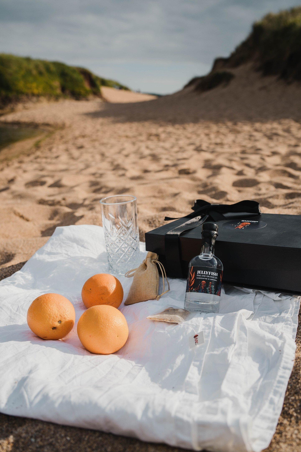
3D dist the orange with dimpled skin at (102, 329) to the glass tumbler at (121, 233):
9.9 inches
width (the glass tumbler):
2.5 inches
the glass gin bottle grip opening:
2.0 inches
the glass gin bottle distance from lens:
24.6 inches
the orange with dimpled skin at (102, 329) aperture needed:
2.8 inches
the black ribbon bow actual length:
7.6 inches
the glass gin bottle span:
5.2 inches
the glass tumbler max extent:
5.9 inches
